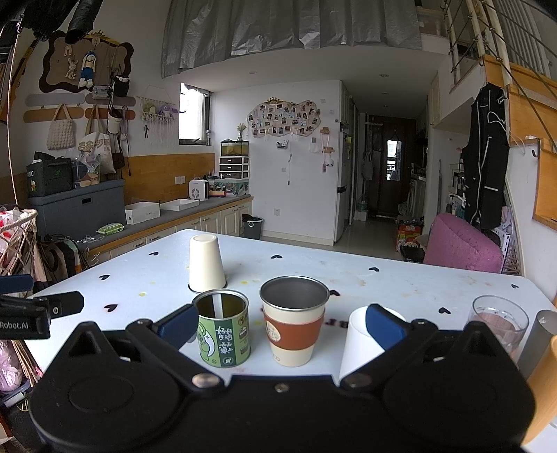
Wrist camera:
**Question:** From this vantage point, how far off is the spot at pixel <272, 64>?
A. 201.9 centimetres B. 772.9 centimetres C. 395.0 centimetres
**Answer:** A.

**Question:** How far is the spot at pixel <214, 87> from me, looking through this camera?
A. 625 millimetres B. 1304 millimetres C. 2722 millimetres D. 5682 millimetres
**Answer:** C.

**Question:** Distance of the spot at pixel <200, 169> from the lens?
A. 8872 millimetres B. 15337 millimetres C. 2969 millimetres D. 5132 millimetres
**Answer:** C.

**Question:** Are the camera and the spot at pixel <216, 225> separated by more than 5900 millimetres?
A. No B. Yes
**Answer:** A.

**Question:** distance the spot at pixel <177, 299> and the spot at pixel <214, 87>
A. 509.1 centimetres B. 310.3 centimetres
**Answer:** B.

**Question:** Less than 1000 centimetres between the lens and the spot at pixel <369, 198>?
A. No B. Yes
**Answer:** B.

